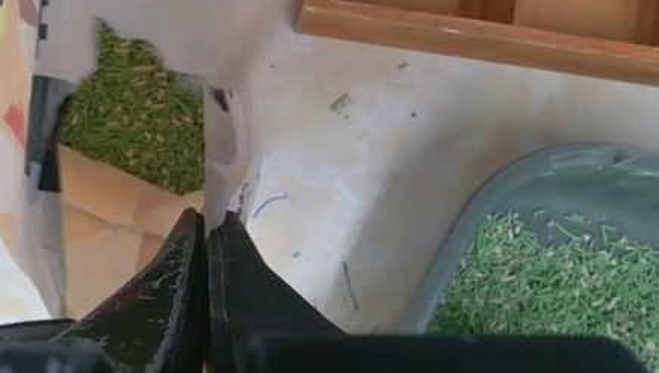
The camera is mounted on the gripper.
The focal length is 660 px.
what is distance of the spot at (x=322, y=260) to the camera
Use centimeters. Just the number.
32.2
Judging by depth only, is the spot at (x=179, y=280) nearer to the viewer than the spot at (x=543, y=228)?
yes
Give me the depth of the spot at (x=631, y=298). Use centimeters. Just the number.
33.6
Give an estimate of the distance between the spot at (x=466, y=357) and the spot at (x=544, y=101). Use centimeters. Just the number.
31.6
